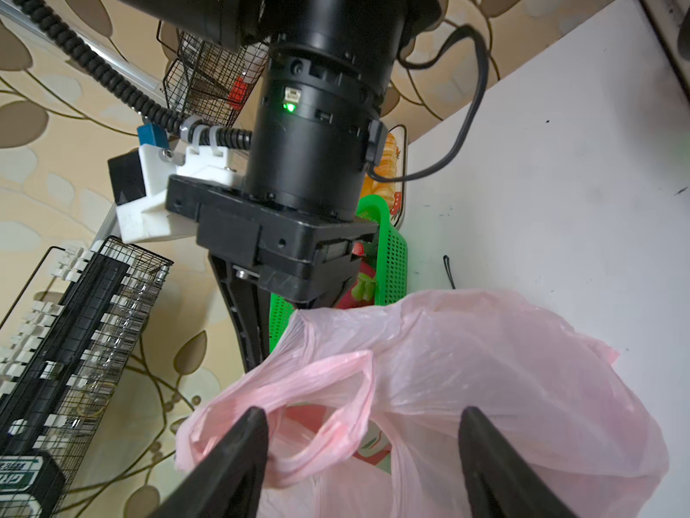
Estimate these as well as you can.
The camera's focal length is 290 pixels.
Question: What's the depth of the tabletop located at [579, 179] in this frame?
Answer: 31.5 cm.

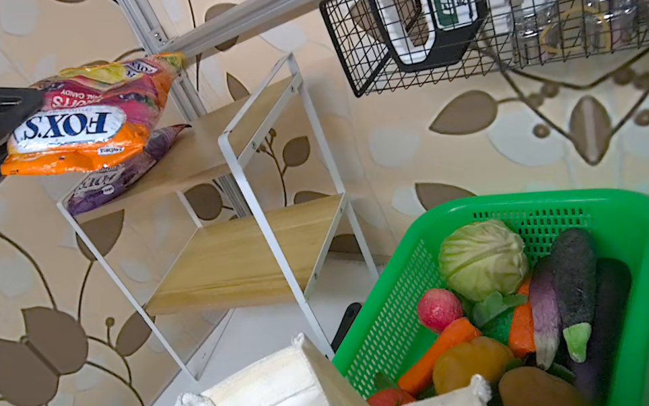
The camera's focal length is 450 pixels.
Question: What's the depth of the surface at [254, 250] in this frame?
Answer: 65.0 cm.

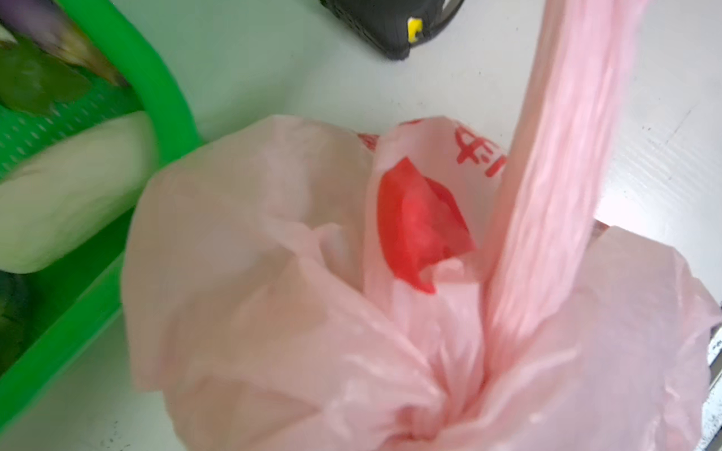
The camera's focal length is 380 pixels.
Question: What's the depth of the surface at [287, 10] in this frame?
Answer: 25.8 cm.

